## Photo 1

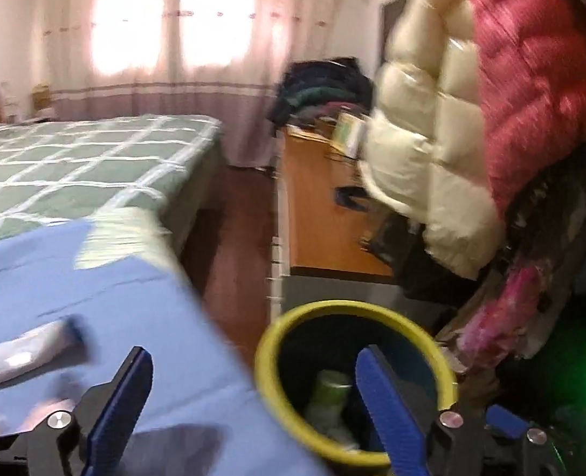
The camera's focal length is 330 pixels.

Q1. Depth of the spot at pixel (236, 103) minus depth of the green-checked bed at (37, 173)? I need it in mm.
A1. 1677 mm

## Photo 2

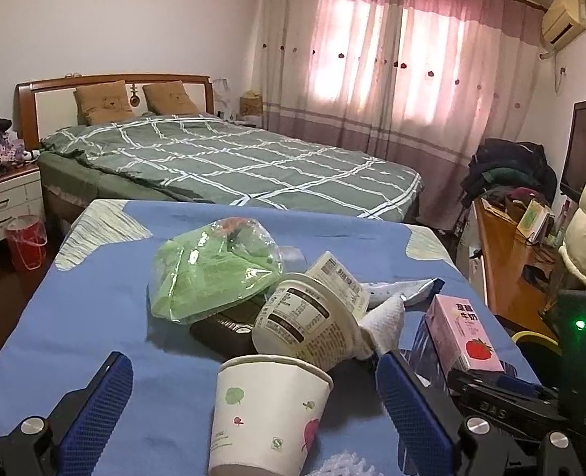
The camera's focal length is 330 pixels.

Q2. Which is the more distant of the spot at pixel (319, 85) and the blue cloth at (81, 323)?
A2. The spot at pixel (319, 85)

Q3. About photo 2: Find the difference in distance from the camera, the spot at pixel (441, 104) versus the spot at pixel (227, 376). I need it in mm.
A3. 2536 mm

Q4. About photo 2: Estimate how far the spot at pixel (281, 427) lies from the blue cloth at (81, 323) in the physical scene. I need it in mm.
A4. 232 mm

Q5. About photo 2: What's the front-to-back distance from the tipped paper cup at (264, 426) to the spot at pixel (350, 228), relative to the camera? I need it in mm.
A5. 390 mm

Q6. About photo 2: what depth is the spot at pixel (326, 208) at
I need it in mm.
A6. 1217 mm

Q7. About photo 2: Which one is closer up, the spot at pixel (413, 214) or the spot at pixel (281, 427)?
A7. The spot at pixel (281, 427)

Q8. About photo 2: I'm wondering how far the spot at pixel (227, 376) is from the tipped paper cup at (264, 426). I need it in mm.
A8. 55 mm

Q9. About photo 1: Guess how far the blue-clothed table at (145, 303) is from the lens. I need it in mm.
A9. 315 mm

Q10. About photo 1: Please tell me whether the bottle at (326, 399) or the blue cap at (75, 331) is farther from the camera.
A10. The bottle

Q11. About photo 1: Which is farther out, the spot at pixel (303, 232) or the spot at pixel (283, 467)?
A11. The spot at pixel (303, 232)

